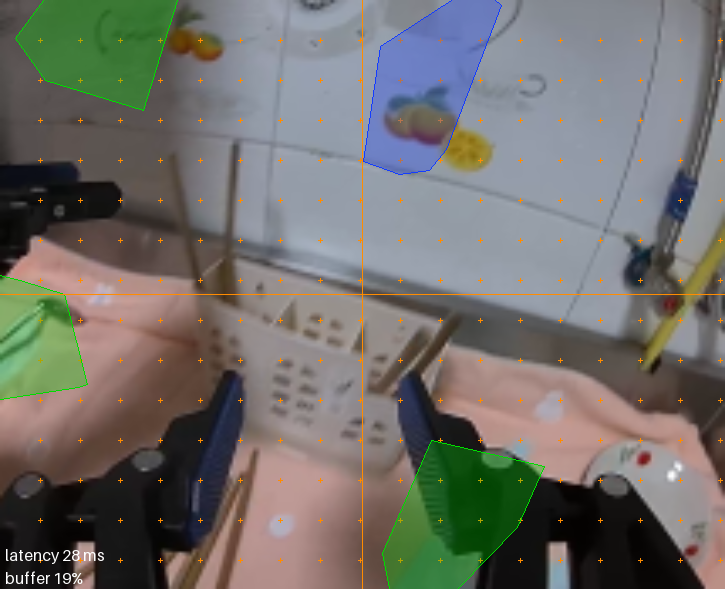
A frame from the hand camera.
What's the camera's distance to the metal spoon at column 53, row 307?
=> Roughly 37.7 cm
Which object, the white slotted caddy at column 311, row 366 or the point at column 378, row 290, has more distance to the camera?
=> The point at column 378, row 290
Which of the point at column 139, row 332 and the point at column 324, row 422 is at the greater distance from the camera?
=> The point at column 139, row 332
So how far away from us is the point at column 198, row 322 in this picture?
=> Roughly 30.8 cm
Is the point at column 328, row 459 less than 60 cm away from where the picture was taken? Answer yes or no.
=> Yes
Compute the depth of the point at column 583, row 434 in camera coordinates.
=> Roughly 40.2 cm
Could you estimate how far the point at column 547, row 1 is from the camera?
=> Roughly 25.2 cm
